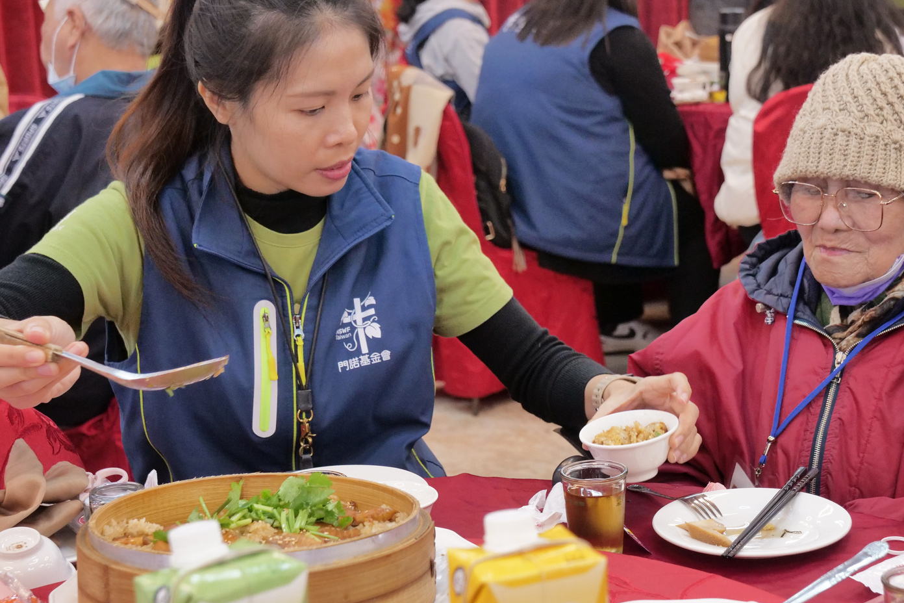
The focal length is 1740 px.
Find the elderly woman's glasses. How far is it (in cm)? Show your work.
Position in the image: (844, 201)
Opposite edges: (778, 199), (901, 197)
Apparent size = sqrt((901 - 778)^2 + (199 - 197)^2) = 123 px
Physical size ≈ 12.8 cm
Depth = focal length * physical size / apparent size = 1740 * 12.8 / 123 = 181.1 cm
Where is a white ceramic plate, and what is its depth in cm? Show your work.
Position in the image: (741, 512)
Opposite edges: (653, 523), (849, 523)
Apparent size = 849 - 653 = 196 px
Physical size ≈ 17.4 cm
Depth = focal length * physical size / apparent size = 1740 * 17.4 / 196 = 154.5 cm
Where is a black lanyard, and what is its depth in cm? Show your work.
Position in the image: (286, 334)
Opposite edges: (221, 164), (313, 464)
Apparent size = sqrt((313 - 221)^2 + (464 - 164)^2) = 314 px
Physical size ≈ 31.5 cm
Depth = focal length * physical size / apparent size = 1740 * 31.5 / 314 = 174.6 cm
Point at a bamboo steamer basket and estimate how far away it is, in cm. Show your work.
Position in the image: (329, 587)
Opposite edges: (77, 559), (434, 571)
Apparent size = sqrt((434 - 77)^2 + (571 - 559)^2) = 357 px
Physical size ≈ 26.8 cm
Depth = focal length * physical size / apparent size = 1740 * 26.8 / 357 = 130.6 cm
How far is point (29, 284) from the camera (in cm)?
167.6
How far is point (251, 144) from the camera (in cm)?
175.1
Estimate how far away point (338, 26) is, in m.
1.708
